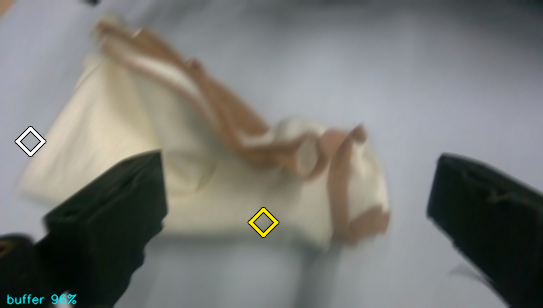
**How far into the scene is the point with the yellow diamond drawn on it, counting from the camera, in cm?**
Its depth is about 16.8 cm.

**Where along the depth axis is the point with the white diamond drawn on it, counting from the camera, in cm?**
20.6 cm.

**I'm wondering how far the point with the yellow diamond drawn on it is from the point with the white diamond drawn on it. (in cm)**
Around 18.6 cm, point to point.

